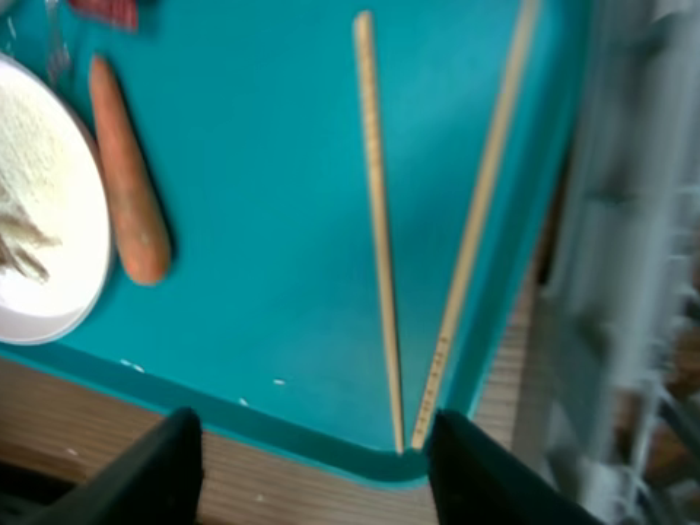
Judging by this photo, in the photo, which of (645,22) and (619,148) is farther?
(619,148)

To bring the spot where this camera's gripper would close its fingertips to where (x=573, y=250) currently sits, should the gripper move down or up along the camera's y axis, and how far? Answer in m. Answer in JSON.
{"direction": "up", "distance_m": 0.040}

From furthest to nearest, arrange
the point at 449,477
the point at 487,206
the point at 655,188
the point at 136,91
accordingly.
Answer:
the point at 136,91 > the point at 487,206 > the point at 655,188 > the point at 449,477

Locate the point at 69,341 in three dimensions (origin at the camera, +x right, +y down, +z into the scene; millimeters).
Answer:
(-202, 57, 324)

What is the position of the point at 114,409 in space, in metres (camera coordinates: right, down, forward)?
(-0.174, 0.108, 0.337)

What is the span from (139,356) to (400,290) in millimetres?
186

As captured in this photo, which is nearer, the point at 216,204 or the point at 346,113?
the point at 346,113

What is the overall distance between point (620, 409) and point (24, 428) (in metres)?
0.41

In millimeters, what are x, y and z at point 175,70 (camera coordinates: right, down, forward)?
(-97, -107, 256)

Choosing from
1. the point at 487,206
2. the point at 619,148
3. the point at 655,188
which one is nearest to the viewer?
the point at 655,188

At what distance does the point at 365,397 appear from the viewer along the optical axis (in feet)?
0.94

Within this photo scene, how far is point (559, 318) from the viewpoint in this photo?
8.32 inches

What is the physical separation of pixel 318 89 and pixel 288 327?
13.7cm

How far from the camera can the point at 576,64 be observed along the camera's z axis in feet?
0.68

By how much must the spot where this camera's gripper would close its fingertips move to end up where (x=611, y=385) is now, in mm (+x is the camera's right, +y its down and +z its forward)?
(90, 5, 62)

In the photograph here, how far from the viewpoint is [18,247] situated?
0.30 m

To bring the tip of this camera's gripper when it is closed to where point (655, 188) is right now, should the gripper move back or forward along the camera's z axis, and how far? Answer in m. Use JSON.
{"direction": "forward", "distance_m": 0.045}

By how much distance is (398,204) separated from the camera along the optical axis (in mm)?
252

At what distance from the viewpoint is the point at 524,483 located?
0.07 meters

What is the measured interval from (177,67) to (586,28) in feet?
0.66

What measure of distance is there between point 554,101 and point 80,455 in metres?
0.40

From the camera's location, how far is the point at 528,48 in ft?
0.73

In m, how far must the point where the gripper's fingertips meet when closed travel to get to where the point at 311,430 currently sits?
0.22

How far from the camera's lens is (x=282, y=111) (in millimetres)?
251

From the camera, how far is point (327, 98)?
0.24 m

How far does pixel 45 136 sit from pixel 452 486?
0.30m

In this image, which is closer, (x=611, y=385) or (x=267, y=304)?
(x=611, y=385)
